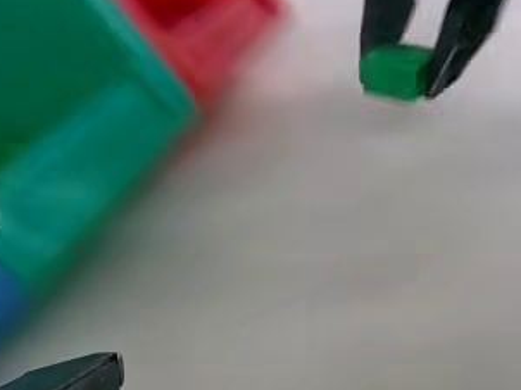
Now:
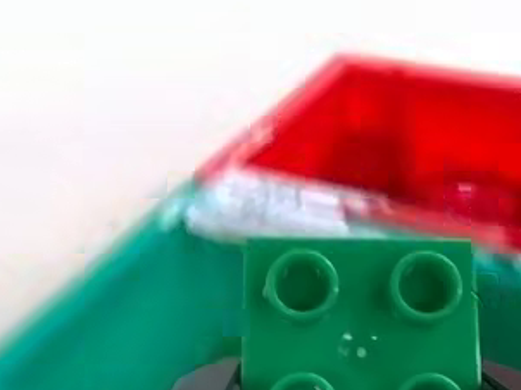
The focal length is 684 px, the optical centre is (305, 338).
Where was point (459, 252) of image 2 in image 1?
moved
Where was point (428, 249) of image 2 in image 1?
moved
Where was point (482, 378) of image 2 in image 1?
on the gripper
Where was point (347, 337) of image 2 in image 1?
out of view
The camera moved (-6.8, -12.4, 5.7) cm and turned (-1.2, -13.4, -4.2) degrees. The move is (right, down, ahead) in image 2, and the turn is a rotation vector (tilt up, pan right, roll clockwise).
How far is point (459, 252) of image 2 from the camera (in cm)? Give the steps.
Same point in image 1: it moved, so can't triangulate
Depth ≈ 8.9 cm
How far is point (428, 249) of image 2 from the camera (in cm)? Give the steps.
Same point in image 1: it moved, so can't triangulate
Depth ≈ 8.9 cm
